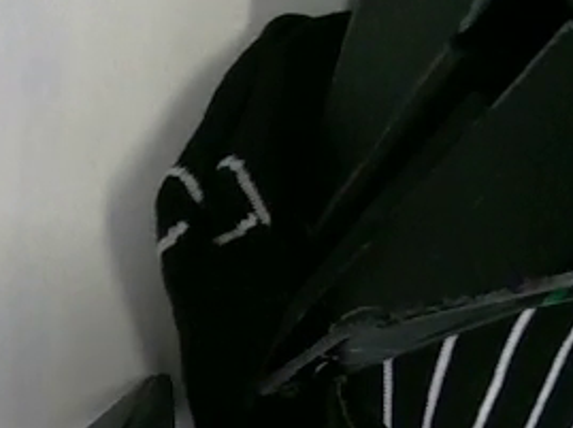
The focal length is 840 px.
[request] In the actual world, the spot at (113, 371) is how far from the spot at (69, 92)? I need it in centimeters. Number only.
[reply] 4.8
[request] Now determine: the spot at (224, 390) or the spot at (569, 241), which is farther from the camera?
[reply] spot at (224, 390)
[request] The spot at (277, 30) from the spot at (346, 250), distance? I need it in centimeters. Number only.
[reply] 3.9
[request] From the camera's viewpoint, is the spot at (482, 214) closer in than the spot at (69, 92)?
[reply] Yes.
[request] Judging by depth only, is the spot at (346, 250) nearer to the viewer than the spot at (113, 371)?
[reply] Yes.
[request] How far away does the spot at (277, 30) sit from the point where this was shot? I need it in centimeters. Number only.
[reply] 13.1
